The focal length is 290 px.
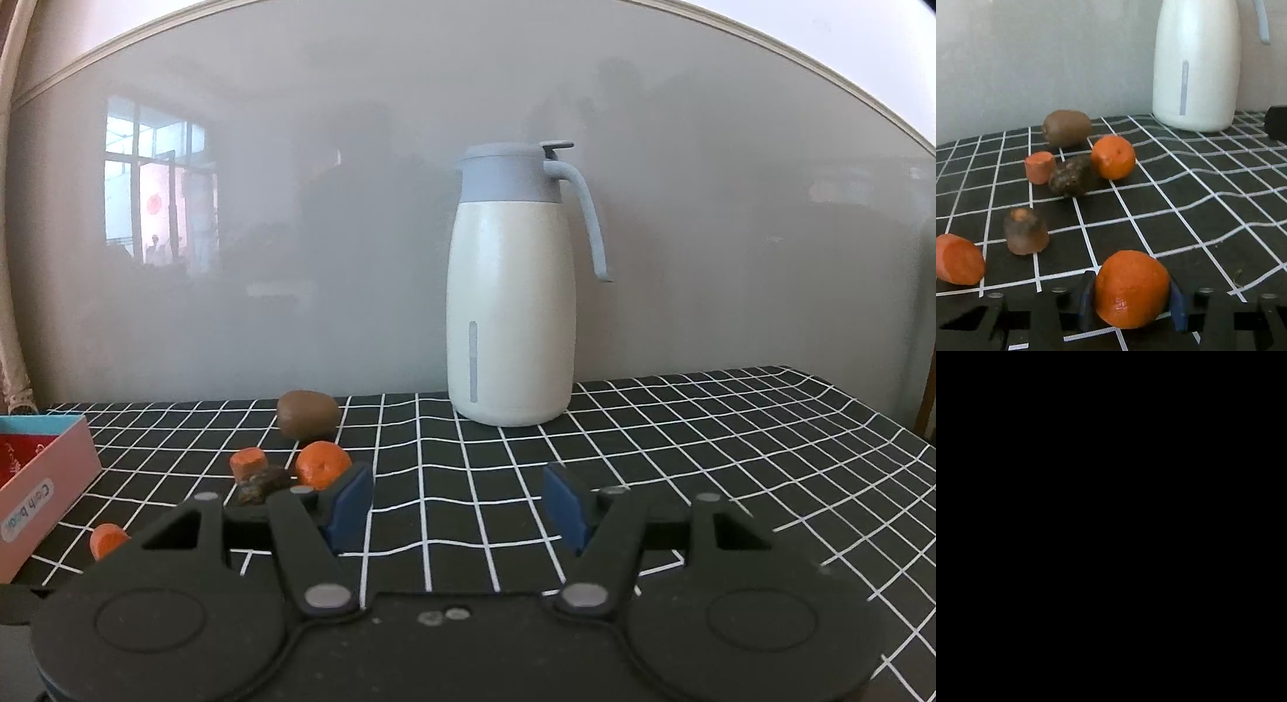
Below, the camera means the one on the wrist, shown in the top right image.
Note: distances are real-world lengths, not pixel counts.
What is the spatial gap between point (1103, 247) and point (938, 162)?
0.280 m

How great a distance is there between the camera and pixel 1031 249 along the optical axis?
0.614 feet

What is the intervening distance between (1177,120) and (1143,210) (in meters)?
0.205

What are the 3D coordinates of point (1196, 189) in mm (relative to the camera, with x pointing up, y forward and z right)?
(-12, 256, 77)

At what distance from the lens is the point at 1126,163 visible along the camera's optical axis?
26.5 cm

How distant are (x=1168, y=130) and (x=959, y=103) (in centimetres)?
33.5

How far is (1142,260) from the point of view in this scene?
0.129 metres

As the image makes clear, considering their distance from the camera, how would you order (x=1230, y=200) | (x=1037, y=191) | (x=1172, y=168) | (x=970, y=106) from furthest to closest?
(x=970, y=106)
(x=1172, y=168)
(x=1037, y=191)
(x=1230, y=200)

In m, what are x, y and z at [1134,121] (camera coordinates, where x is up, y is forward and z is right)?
(0.082, 0.428, 0.033)

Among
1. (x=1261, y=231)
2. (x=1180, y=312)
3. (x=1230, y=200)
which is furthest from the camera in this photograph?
(x=1230, y=200)

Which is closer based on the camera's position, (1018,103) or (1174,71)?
(1174,71)

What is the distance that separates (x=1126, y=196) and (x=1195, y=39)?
238mm

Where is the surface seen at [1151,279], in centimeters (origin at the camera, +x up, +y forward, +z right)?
(-4.6, 12.1, 1.7)

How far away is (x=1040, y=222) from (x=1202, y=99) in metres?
0.283

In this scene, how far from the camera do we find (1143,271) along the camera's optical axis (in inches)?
4.83

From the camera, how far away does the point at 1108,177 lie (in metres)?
0.270

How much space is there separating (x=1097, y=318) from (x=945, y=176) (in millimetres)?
262

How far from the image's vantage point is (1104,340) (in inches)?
5.17

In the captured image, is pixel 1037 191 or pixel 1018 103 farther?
pixel 1018 103

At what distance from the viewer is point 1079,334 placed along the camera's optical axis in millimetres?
135

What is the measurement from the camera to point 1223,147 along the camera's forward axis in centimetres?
35.3

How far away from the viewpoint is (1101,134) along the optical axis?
1.284 ft

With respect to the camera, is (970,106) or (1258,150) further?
(970,106)
